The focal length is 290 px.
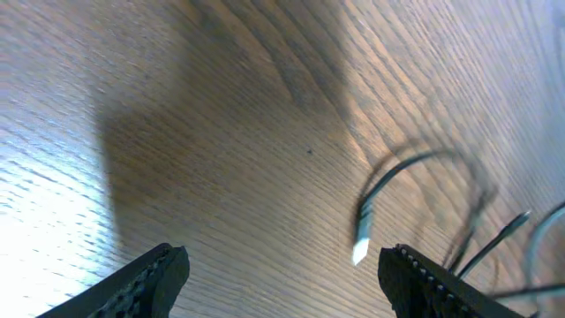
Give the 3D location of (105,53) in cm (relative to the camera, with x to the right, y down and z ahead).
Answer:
(-7.4, -4.4, 11.8)

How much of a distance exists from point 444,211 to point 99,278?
0.243 metres

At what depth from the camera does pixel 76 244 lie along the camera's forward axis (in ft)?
0.397

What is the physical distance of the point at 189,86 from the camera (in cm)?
13.5

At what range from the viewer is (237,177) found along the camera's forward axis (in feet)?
0.495

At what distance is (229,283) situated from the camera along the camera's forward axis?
0.510 feet

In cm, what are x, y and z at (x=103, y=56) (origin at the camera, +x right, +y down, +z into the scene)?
(-7.5, -4.3, 11.8)

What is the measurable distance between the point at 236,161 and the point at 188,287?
69mm

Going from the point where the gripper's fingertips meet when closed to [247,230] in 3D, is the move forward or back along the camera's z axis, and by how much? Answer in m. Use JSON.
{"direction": "forward", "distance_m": 0.062}

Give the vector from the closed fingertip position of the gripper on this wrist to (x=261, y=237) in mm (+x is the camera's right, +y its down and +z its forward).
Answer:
(-12, 10, 66)

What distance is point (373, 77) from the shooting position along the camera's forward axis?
7.34 inches

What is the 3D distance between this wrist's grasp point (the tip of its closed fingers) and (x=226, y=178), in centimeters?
6.5

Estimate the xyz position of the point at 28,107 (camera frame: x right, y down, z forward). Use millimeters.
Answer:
(-98, -20, 109)

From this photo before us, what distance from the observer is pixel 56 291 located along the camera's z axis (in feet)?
0.393

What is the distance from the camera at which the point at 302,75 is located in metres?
0.162

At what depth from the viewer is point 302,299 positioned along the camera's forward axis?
0.180 m

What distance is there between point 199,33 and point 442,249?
247mm

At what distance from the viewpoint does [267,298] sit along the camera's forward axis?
6.60 inches

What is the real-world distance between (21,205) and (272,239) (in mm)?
114

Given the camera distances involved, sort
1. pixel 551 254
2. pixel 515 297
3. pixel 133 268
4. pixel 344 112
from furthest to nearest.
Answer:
pixel 551 254, pixel 515 297, pixel 344 112, pixel 133 268

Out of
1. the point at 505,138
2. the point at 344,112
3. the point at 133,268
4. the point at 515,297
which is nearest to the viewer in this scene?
the point at 133,268

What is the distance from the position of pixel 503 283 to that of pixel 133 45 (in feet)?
1.284

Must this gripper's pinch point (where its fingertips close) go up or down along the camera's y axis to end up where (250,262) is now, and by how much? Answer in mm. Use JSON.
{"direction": "down", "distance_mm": 24}

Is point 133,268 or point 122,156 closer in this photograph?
point 133,268

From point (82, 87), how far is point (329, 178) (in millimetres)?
134

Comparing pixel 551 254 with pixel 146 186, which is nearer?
pixel 146 186

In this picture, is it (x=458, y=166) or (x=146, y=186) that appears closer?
(x=146, y=186)
